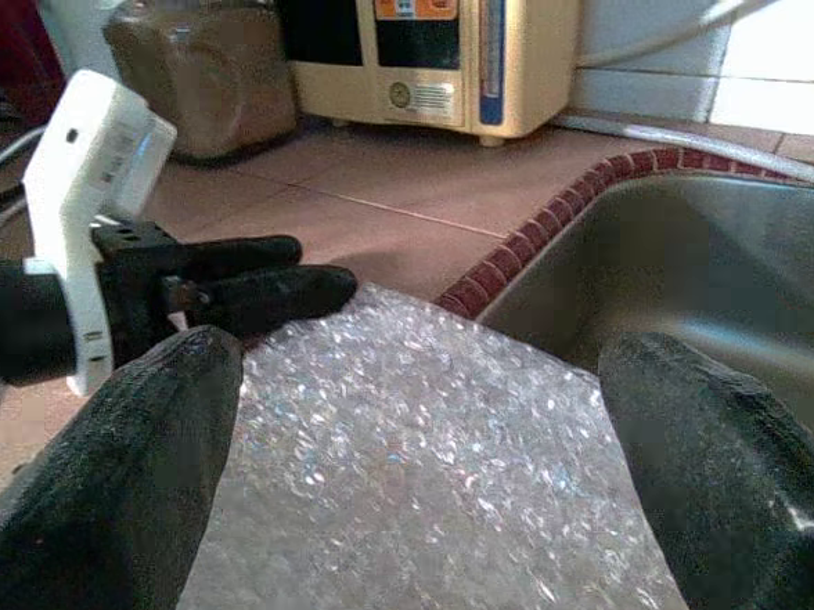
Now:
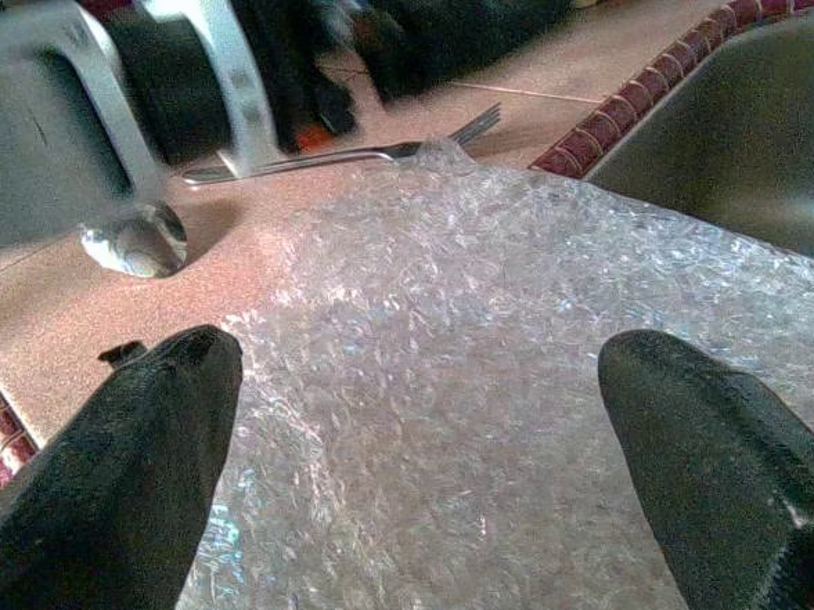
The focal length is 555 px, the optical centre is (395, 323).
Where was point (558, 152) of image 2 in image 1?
[449, 300]
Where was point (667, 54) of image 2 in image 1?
[546, 209]
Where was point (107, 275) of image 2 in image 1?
hidden
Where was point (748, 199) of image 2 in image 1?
[618, 328]
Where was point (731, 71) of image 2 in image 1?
[599, 224]
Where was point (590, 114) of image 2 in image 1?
[481, 260]
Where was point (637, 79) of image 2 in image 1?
[521, 230]
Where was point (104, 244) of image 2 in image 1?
hidden
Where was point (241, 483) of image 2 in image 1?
out of view
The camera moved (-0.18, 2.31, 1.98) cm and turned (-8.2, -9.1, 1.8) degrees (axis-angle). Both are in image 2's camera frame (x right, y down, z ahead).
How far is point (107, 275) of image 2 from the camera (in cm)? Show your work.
Same point in image 1: hidden, so can't triangulate
Depth ≈ 26.1 cm
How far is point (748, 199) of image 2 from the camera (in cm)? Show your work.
Same point in image 1: (618, 328)
Lens distortion: small
Without the rotation = (618, 328) rotated by (8.2, 9.1, -1.8) degrees = (730, 236)
Shift in y = 236 − 199 = 37 px
Pixels from centre = 236 − 323 = -87 px
Depth = (focal length × move down − pixels from centre × move ahead) / shift = (555 × 2.31 − (-87) × 1.98) / 37 = (1282.05 − (-172.26)) / 37 = 1454.31 / 37 = 39.3 cm
